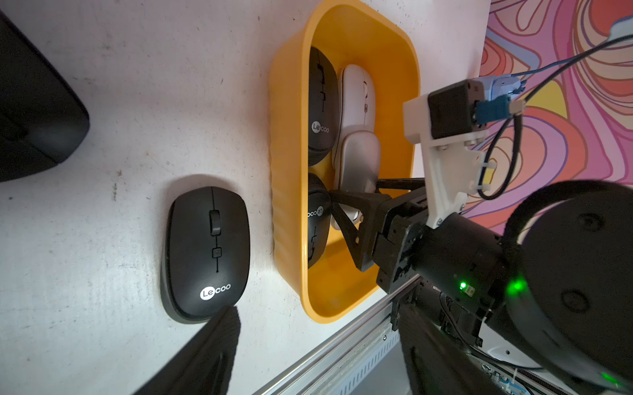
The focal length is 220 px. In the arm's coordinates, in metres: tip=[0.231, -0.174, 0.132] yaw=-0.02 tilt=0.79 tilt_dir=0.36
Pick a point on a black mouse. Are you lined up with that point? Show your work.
Black mouse: pixel (207, 250)
Where the gripper would land if lowered straight down: (230, 248)
Gap right in the picture ≈ -0.014 m
Gap up in the picture ≈ 0.004 m
Picture right, in the arm's axes = (cos(yaw), sin(yaw)) = (cos(-0.02), sin(-0.02)) = (1.000, -0.020)
Picture up, in the arm's axes = (-sin(yaw), cos(yaw)) = (0.020, 1.000)
Move = gap right × picture right + gap up × picture up = -0.014 × (1.000, -0.020) + 0.004 × (0.020, 1.000) = (-0.014, 0.004) m
Goal = tip + move = (0.231, -0.174) + (-0.014, 0.004) = (0.217, -0.170) m
Distance to move = √((-0.014)² + 0.004²) = 0.015 m
Lined up (within 0.02 m)? 0.015 < 0.02, so yes
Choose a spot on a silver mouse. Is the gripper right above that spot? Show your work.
Silver mouse: pixel (360, 160)
Where the gripper would land if lowered straight down: (230, 248)
Gap right in the picture ≈ 0.144 m
Gap up in the picture ≈ 0.054 m
Picture right, in the arm's axes = (cos(yaw), sin(yaw)) = (cos(-0.02), sin(-0.02)) = (1.000, -0.020)
Picture up, in the arm's axes = (-sin(yaw), cos(yaw)) = (0.020, 1.000)
Move = gap right × picture right + gap up × picture up = 0.144 × (1.000, -0.020) + 0.054 × (0.020, 1.000) = (0.145, 0.051) m
Goal = tip + move = (0.231, -0.174) + (0.145, 0.051) = (0.376, -0.123) m
Distance to move = √(0.145² + 0.051²) = 0.154 m
Lined up (within 0.02 m)? 0.154 ≥ 0.02, so no
